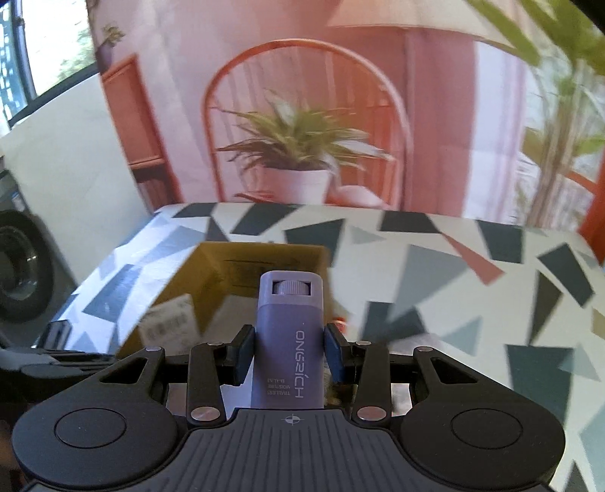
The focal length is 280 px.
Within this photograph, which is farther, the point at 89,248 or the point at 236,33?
the point at 89,248

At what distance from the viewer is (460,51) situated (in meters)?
0.270

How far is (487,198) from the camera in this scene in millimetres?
418

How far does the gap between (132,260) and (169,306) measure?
1.035 feet

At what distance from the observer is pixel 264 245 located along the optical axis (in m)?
0.302

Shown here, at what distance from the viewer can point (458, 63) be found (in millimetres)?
285

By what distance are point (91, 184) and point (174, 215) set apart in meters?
0.812

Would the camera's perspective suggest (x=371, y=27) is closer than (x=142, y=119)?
Yes

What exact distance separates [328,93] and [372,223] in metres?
0.240

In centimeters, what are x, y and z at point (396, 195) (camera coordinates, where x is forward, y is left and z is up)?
(49.5, -19.6, 13.1)

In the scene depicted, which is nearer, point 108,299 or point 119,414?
point 119,414

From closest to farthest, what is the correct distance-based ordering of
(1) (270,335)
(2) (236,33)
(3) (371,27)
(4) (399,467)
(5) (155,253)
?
1. (4) (399,467)
2. (1) (270,335)
3. (3) (371,27)
4. (2) (236,33)
5. (5) (155,253)

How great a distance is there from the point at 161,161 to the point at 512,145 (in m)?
0.775

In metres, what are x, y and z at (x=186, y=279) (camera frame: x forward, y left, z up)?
(0.306, 0.119, -0.016)

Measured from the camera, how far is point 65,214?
1.052m

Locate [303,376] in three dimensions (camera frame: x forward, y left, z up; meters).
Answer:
(0.116, -0.005, -0.048)

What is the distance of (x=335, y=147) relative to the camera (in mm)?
475

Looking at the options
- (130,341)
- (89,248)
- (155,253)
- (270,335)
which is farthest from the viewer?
(89,248)

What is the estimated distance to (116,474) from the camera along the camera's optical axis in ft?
0.108

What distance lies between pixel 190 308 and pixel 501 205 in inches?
21.39

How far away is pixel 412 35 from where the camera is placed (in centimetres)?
28.4

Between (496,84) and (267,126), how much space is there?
418 millimetres

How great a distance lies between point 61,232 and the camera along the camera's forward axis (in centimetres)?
108.6
